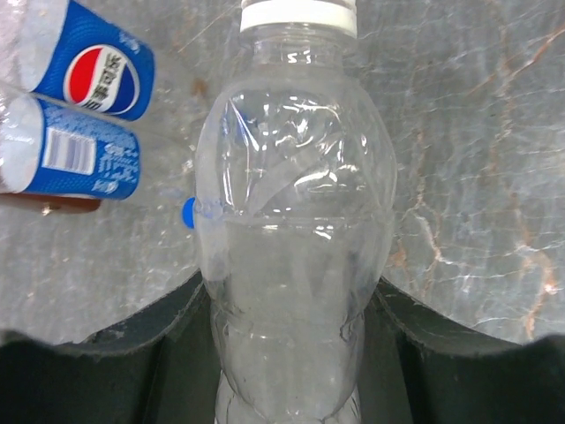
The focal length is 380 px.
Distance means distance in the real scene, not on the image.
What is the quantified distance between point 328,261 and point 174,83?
313mm

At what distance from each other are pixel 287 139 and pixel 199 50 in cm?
32.8

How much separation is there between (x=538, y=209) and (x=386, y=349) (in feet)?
0.665

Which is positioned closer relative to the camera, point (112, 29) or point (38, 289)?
point (112, 29)

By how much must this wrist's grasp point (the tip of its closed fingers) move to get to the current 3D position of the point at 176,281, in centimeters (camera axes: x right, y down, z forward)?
(-10.3, 4.7, 21.5)

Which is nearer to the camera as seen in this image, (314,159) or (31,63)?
(314,159)

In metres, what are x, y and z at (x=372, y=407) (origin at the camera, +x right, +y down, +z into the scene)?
(0.023, 0.051, 0.097)

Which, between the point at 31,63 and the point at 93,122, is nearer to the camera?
the point at 31,63

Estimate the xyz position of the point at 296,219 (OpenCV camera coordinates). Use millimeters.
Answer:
(3, 2, 83)

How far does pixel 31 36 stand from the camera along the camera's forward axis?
231 mm

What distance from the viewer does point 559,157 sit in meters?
0.226

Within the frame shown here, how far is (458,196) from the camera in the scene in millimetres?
252

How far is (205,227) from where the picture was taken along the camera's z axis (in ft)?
0.304

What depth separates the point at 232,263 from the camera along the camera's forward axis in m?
0.088

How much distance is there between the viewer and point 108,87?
0.274 metres

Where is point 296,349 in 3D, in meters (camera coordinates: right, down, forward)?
(0.003, 0.033, 0.091)

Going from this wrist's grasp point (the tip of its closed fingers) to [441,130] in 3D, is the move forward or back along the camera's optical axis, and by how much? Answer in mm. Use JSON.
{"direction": "forward", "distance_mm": 111}

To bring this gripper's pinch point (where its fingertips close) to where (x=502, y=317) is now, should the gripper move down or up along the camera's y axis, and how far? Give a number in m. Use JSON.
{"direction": "down", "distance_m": 0.047}

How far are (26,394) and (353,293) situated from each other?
0.067 meters

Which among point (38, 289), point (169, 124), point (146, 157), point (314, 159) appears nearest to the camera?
point (314, 159)

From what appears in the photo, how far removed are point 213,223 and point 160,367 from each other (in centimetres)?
3.4

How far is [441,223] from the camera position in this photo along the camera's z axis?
25.6 centimetres

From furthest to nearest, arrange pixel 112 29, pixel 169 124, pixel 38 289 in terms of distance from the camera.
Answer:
pixel 38 289 > pixel 169 124 > pixel 112 29

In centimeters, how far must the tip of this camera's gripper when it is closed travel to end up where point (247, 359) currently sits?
5.9

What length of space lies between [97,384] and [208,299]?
0.054m

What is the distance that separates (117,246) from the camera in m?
0.405

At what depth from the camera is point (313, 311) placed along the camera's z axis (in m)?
0.088
